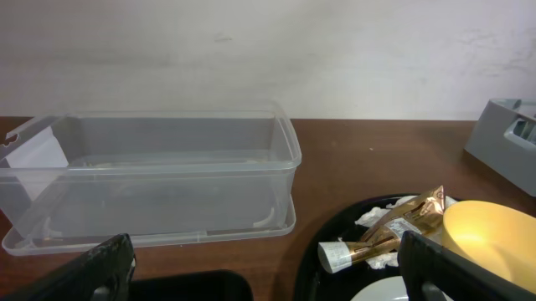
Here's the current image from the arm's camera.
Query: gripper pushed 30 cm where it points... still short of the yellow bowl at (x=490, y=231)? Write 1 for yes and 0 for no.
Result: 0
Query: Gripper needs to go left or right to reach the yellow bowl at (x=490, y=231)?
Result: For the yellow bowl at (x=490, y=231), it's right.
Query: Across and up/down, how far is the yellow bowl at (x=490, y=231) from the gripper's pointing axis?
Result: You'd move 25.9 cm right and 14.9 cm down.
